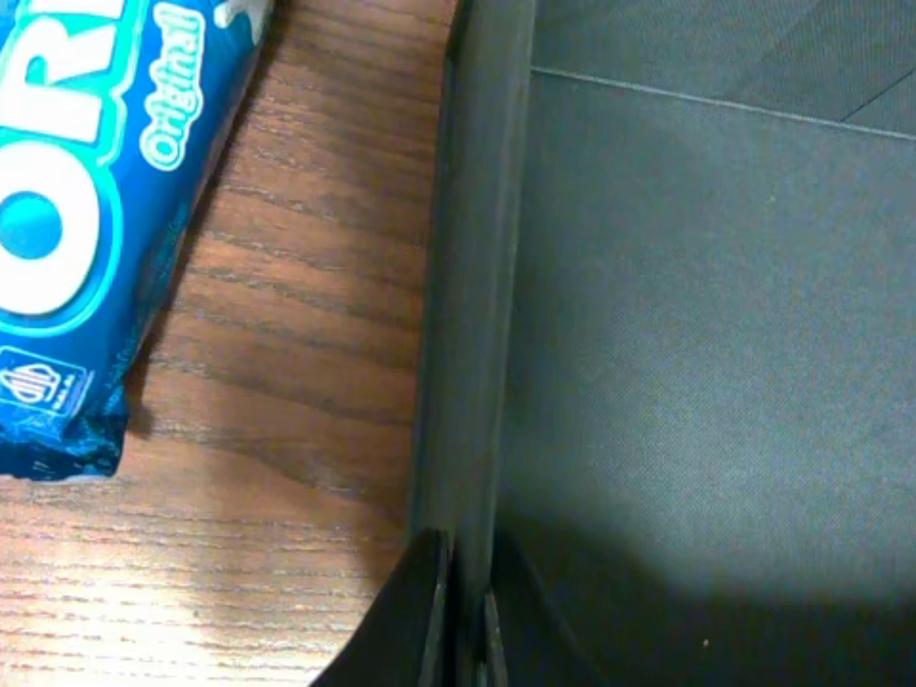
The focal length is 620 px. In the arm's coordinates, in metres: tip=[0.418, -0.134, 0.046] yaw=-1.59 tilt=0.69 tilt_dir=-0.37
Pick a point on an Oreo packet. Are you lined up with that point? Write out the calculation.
Oreo packet: pixel (8, 270)
Where the gripper would land if it went straight down: (392, 524)
Error right in the image ≈ -0.073 m
Error up in the image ≈ 0.047 m
Image right, in the arm's axes = (cos(yaw), sin(yaw)) = (cos(-1.59), sin(-1.59)) = (-0.019, -1.000)
Image up, in the arm's axes = (-sin(yaw), cos(yaw)) = (1.000, -0.019)
Move = error right × image right + error up × image up = -0.073 × (-0.019, -1.000) + 0.047 × (1.000, -0.019) = (0.048, 0.072) m
New position = tip + move = (0.418, -0.134) + (0.048, 0.072) = (0.466, -0.062) m
Distance to move = √(0.048² + 0.072²) = 0.087 m
Lined up (within 0.02 m)? 0.087 ≥ 0.02, so no
